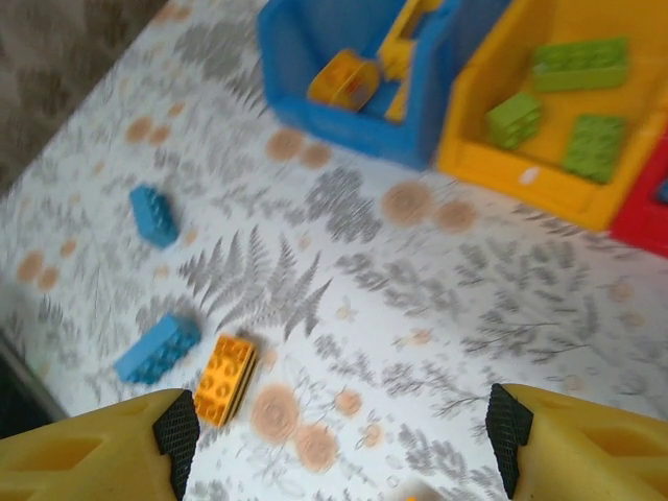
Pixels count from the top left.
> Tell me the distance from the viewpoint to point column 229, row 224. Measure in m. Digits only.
0.390
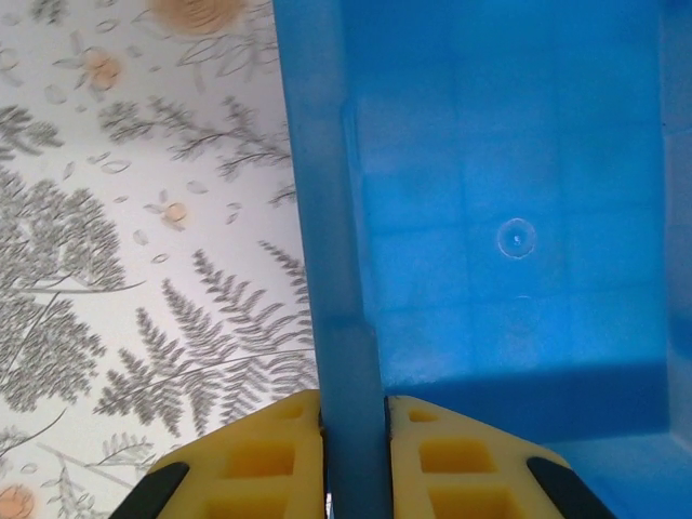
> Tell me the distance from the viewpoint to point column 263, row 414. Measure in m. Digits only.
0.080
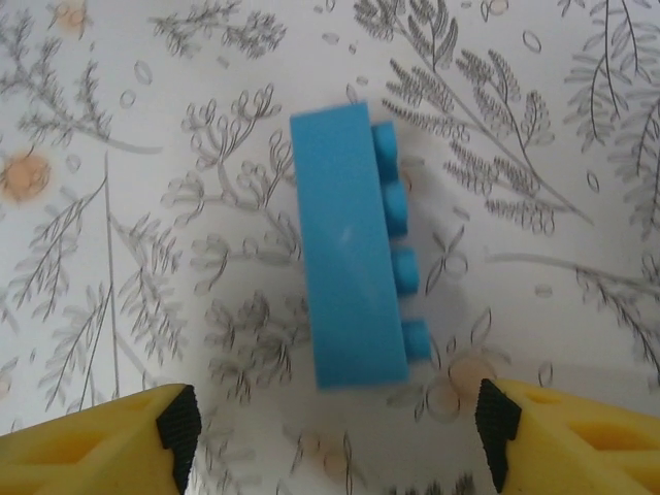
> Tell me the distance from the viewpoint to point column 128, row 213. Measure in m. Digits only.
0.136
